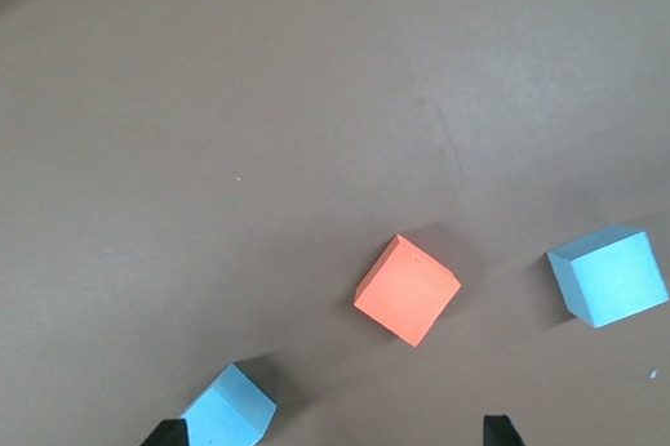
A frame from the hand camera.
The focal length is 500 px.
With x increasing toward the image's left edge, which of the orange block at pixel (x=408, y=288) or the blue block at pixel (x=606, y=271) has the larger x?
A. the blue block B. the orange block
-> B.
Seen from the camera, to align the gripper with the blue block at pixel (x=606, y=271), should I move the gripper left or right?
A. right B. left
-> A.
